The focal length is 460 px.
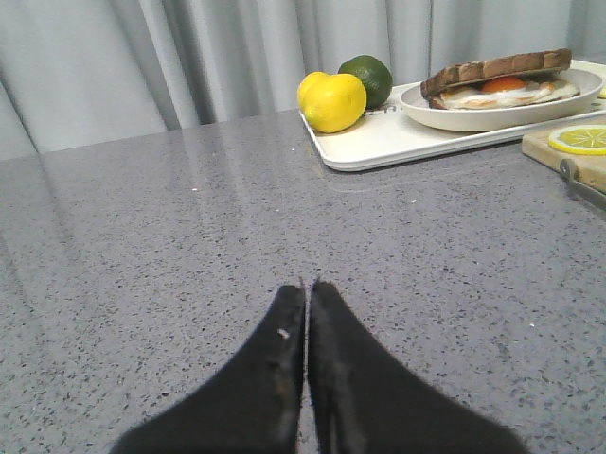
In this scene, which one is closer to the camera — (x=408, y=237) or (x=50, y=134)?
(x=408, y=237)

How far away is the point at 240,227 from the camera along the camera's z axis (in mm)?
356

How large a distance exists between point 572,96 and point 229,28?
1.497 ft

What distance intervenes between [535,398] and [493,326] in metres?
0.041

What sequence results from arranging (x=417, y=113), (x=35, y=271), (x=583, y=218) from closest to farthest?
(x=583, y=218) → (x=35, y=271) → (x=417, y=113)

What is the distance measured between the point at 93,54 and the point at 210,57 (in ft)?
0.518

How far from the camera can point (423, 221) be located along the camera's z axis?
0.315 metres

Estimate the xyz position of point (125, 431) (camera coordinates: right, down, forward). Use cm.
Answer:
(-7.3, 9.2, 19.1)

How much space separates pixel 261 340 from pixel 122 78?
66.0 cm

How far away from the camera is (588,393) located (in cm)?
17.7

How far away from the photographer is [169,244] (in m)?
0.353

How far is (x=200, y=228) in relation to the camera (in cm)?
37.0

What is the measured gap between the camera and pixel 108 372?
233 millimetres

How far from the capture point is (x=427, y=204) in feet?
1.109

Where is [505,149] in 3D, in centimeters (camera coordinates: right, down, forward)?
(18.1, -5.1, 42.1)

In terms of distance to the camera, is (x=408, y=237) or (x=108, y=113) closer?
(x=408, y=237)

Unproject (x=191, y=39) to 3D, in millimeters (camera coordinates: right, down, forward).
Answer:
(-161, -240, 672)

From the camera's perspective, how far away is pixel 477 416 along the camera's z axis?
63 mm

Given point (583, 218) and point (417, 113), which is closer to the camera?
point (583, 218)

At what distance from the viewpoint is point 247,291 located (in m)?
0.276

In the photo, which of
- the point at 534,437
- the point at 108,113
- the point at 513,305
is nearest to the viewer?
the point at 534,437

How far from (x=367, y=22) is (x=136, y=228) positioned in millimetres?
468

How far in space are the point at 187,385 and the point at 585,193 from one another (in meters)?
0.272
